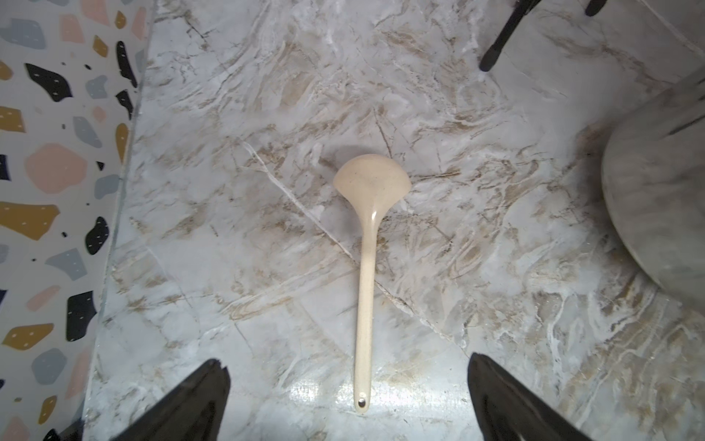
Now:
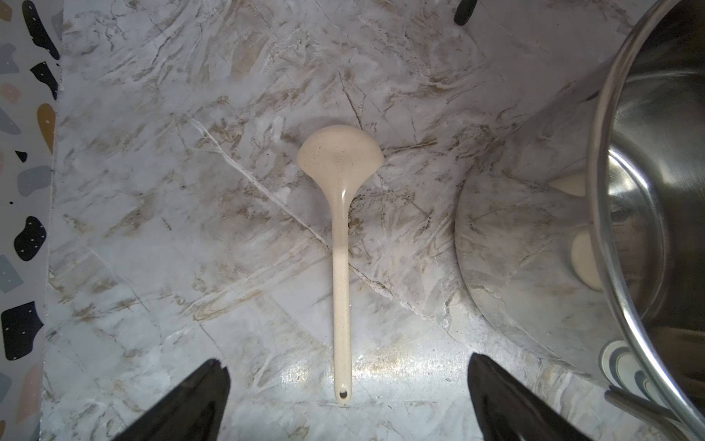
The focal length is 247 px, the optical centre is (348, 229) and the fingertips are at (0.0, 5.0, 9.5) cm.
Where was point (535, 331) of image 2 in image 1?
[553, 356]
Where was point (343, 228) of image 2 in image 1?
[371, 244]
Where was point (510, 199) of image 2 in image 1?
[529, 228]
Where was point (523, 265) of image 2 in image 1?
[540, 290]
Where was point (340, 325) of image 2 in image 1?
[363, 335]
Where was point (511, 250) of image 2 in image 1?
[528, 276]
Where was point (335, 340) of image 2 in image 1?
[357, 349]
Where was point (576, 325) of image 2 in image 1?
[594, 352]
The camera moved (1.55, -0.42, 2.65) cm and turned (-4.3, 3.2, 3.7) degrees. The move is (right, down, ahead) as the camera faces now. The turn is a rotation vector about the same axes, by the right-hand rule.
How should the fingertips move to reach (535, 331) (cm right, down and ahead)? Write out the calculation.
Same point in image 1: (553, 356)
Lens distortion: small, but non-square pixels can throw off triangulation
Estimated depth ≈ 19.0 cm
Right of the camera ≈ 14.5 cm
Down from the camera ≈ 7.3 cm
From the fingertips = (right, down, depth) - fingertips = (14.5, 7.3, 19.0) - (0.0, 5.0, 9.5) = (14.5, 2.3, 9.5) cm
Between the fingers? no
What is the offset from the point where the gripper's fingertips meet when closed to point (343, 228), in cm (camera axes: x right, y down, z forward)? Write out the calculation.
Same point in image 1: (371, 244)
Lens distortion: small, but non-square pixels can throw off triangulation
Estimated depth ≈ 23.4 cm
Right of the camera = (x - centre x) × depth / focal length = (343 - 348) × 23.4 / 247 = -0.5 cm
Down from the camera = (y - centre y) × depth / focal length = (228 - 229) × 23.4 / 247 = -0.1 cm
From the fingertips = (right, down, depth) - fingertips = (-0.5, -0.1, 23.4) - (0.0, 5.0, 9.5) = (-0.5, -5.1, 13.9) cm
Between the fingers? no
